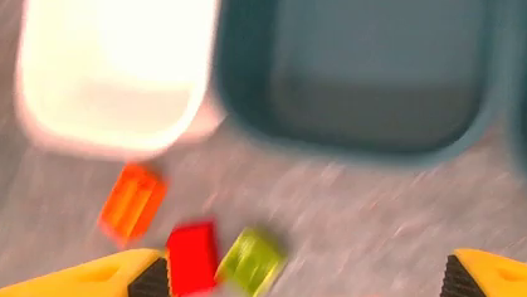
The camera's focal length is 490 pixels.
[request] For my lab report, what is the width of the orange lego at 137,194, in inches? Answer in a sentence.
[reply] The width across the orange lego at 137,194 works out to 1.4 in.
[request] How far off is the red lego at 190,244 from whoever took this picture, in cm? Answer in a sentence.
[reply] The z-distance from the camera to the red lego at 190,244 is 33.7 cm.
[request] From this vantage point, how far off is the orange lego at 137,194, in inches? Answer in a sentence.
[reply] The orange lego at 137,194 appears at a camera distance of 14.0 in.
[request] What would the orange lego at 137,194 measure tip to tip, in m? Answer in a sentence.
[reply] Measured end to end, the orange lego at 137,194 is approximately 0.056 m.
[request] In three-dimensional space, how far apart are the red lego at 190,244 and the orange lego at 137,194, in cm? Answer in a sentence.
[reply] A string stretched from the red lego at 190,244 to the orange lego at 137,194 would measure 5.6 cm.
